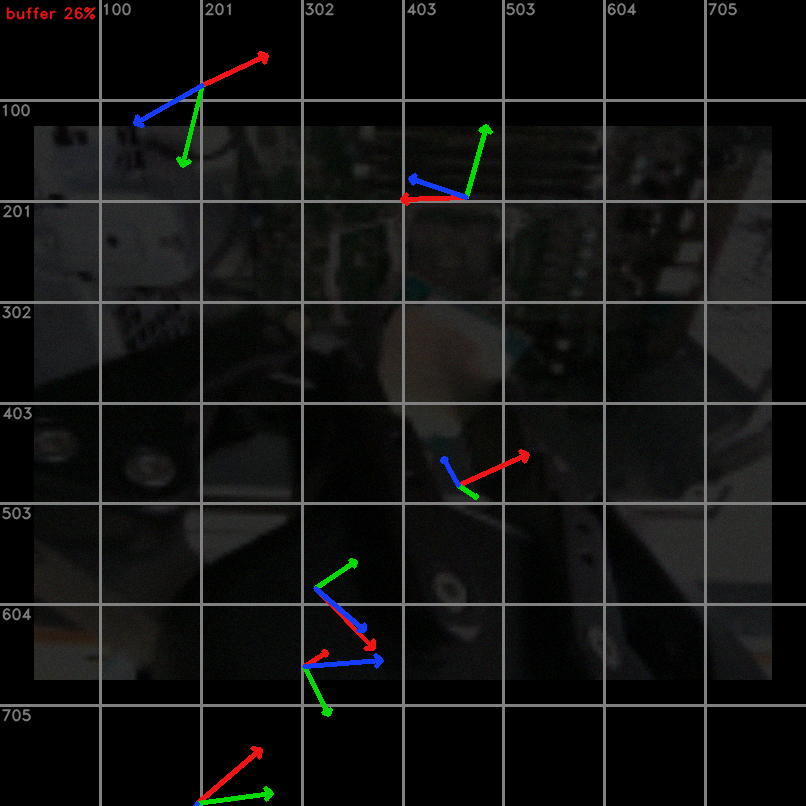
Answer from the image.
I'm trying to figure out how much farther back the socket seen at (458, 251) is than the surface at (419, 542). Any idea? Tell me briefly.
Around 252 mm deeper.
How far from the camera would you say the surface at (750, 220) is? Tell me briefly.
Roughly 258 mm.
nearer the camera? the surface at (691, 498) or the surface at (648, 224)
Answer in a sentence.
It looks like the surface at (691, 498) is nearer.
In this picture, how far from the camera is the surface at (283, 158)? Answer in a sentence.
It's 290 mm away.
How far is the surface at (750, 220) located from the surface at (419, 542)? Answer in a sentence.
It's about 301 mm.
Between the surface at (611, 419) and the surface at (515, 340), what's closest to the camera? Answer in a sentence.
The surface at (515, 340) is closest.
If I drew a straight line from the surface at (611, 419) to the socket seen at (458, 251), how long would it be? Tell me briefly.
Straight line: 161 mm.
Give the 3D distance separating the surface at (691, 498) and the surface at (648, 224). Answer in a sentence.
It comes to 179 mm.
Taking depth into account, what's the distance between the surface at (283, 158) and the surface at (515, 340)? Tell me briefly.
Approximately 229 mm.
